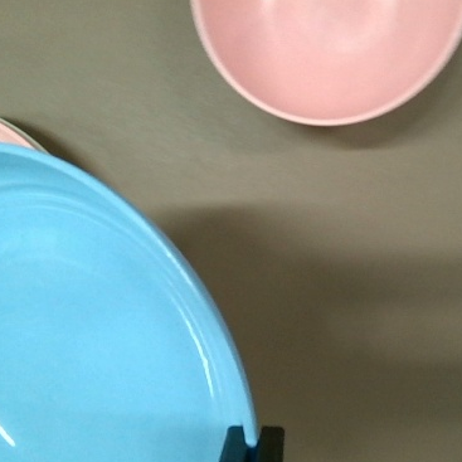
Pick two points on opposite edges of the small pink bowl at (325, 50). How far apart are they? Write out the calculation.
Real span: about 11.8 cm
Edge pixels: (207, 50), (453, 50)
Span in pixels = 453 - 207 = 246 px
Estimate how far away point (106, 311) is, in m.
0.160
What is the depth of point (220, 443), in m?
0.163
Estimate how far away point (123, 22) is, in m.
0.294
